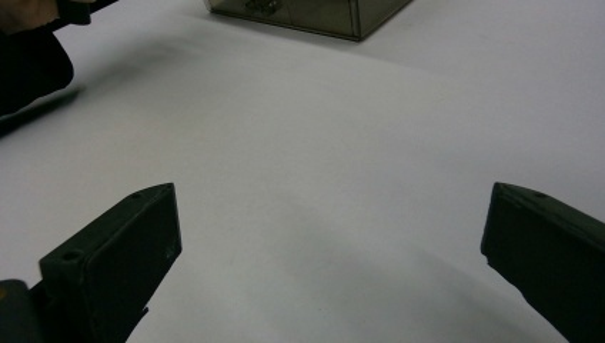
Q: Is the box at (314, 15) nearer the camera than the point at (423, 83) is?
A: No
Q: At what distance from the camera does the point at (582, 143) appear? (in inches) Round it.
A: 6
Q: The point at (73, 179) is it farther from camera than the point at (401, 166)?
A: Yes
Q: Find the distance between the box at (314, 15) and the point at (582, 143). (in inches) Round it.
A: 8
